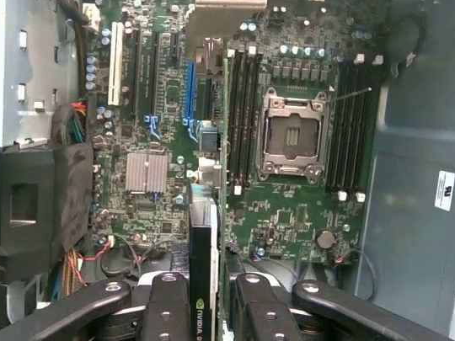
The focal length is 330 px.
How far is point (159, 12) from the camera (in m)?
0.353
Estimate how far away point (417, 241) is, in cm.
28.6
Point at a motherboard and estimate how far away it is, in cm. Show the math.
Pixel: (301, 73)
Edge pixels: (94, 122), (373, 122)
Size in the image = 373 - 94 = 279 px
Real size: about 30.7 cm
Distance from the camera = focal length * real size / size in the image = 330 * 30.7 / 279 = 36.3 cm
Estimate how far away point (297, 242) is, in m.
0.379
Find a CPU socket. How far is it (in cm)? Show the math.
Pixel: (293, 128)
Edge pixels: (289, 174), (295, 98)
Size in the image = sqrt((295 - 289)^2 + (174 - 98)^2) = 76 px
Real size: about 8.3 cm
Distance from the camera = focal length * real size / size in the image = 330 * 8.3 / 76 = 36.0 cm
